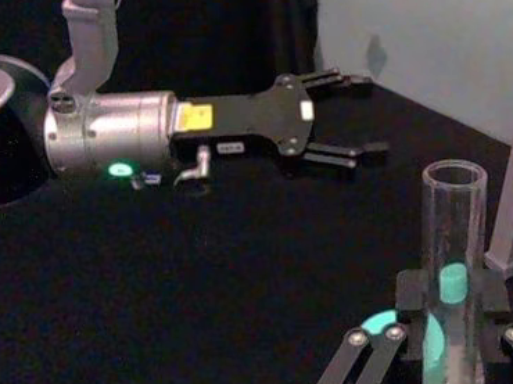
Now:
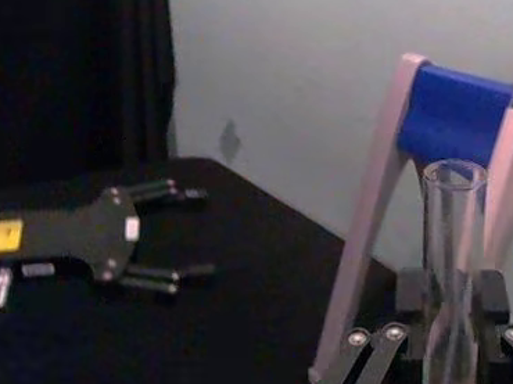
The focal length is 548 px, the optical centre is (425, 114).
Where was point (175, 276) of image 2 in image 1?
[352, 153]
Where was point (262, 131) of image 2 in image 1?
[408, 40]
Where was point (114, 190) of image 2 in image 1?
[286, 78]
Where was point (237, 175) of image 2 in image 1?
[386, 88]
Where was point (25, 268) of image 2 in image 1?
[220, 146]
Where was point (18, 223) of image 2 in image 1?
[208, 106]
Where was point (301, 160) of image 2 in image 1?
[450, 63]
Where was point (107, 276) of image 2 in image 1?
[291, 152]
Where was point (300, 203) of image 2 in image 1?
[451, 108]
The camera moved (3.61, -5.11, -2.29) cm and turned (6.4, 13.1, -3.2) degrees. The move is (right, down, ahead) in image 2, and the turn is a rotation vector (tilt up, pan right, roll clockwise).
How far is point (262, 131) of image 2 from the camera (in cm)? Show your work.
Same point in image 1: (408, 40)
Lens distortion: small
Corrected for the turn = (408, 40) rotated by (-6.4, -13.1, 3.2) degrees = (283, 96)
Parallax in y = 96 - 131 = -35 px
Pixels from centre = 96 - 114 = -18 px
Depth = (focal length * move down - pixels from centre * move ahead) / parallax = (548 * (-5.11) - (-18) * (-2.29)) / (-35) = (-2800.28 - 41.22) / (-35) = -2841.5 / (-35) = 81.2 cm
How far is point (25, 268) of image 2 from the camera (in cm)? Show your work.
Same point in image 1: (220, 146)
Lens distortion: too large to triangulate
Estimated depth ≈ 35.7 cm
